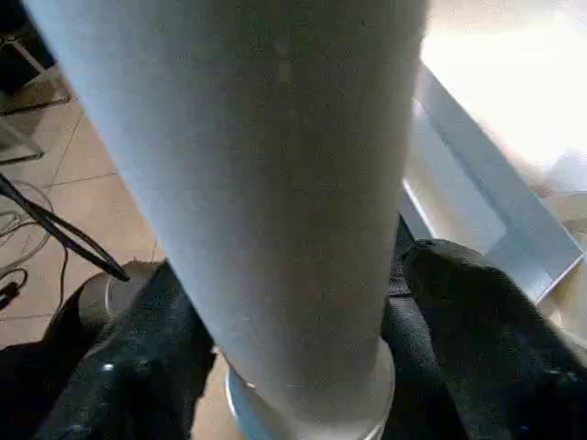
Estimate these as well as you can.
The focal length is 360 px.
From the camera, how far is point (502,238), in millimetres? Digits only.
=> 177
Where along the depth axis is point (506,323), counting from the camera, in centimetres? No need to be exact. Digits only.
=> 7
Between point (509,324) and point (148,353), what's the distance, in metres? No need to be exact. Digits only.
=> 0.06
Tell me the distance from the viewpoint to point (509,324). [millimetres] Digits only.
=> 66
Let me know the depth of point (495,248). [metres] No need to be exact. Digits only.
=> 0.18
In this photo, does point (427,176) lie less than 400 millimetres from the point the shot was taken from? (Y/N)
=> Y
